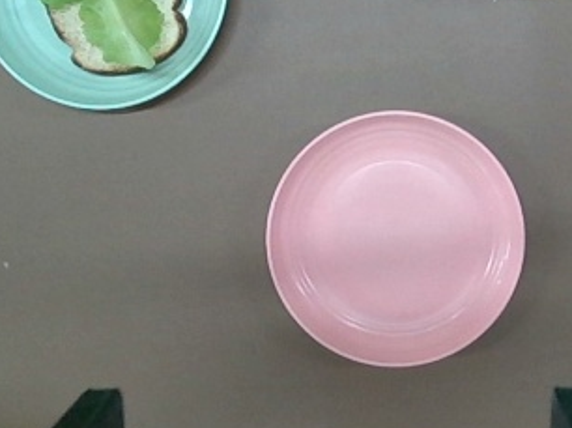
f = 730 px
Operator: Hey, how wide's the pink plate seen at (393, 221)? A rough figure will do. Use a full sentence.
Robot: The breadth of the pink plate seen at (393, 221) is about 197 millimetres.
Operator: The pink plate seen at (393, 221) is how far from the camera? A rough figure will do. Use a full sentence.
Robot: From the viewpoint of this photo, the pink plate seen at (393, 221) is 575 millimetres away.
